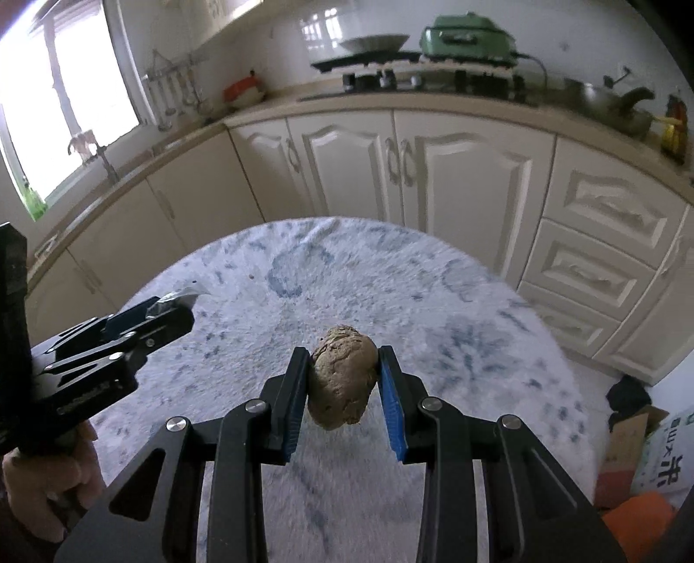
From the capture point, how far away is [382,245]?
272mm

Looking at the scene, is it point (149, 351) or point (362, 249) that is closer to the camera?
point (149, 351)

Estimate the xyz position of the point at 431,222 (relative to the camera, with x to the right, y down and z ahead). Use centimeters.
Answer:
(25.0, -17.6, 75.9)

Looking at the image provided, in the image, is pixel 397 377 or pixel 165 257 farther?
pixel 165 257

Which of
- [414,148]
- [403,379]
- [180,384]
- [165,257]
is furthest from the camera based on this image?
[165,257]

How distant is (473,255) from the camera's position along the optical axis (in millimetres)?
741

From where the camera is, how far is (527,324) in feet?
0.589

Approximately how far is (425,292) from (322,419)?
0.150 metres

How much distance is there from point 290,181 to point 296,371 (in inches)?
40.27

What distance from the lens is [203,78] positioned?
1111 millimetres

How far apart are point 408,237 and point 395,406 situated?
0.722ft

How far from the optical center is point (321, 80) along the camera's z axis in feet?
3.660

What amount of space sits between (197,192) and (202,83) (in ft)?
2.853

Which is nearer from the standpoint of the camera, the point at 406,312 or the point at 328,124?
the point at 406,312

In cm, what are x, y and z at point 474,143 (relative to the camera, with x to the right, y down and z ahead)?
(29.4, -31.7, 51.1)

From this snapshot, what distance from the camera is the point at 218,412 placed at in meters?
0.176

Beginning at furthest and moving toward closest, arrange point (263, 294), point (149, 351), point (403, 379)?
point (263, 294) > point (149, 351) > point (403, 379)

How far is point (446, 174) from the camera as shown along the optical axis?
2.026 feet

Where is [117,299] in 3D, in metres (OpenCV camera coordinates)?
(-0.943, 0.070, 0.805)

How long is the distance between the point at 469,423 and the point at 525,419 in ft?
0.358

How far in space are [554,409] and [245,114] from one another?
3.909 feet

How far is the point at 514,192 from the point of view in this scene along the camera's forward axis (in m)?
0.528

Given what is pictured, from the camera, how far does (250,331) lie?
0.228 meters
